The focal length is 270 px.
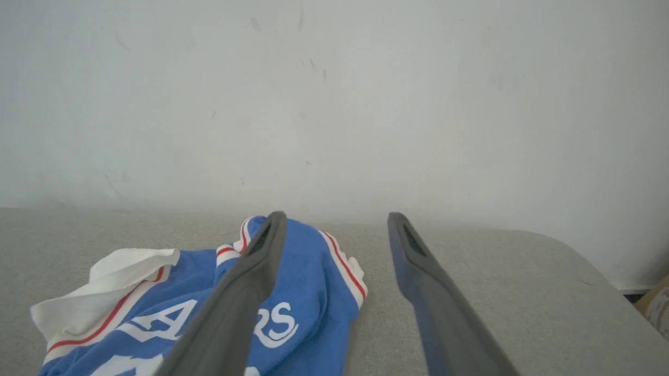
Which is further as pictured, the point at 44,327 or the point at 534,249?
the point at 534,249

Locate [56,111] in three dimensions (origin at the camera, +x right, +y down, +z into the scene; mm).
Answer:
(-477, -132, 441)

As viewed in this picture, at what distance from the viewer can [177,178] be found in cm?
51.1

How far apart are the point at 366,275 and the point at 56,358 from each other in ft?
0.930

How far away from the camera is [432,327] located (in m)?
0.065

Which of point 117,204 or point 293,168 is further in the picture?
point 117,204

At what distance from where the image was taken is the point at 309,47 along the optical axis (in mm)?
378

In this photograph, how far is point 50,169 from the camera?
507 mm

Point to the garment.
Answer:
(198, 300)

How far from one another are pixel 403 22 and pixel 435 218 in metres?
0.362

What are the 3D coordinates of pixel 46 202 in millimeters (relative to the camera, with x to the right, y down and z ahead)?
(-621, 32, 556)

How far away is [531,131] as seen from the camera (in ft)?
1.431

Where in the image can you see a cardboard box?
[667, 310]

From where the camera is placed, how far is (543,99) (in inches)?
15.97

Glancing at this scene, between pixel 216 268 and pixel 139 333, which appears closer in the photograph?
pixel 139 333

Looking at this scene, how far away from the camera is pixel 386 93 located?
1.349 feet

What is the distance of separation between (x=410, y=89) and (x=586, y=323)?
1.190ft

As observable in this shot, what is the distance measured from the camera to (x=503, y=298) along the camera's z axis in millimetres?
301

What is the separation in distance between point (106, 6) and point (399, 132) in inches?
18.18
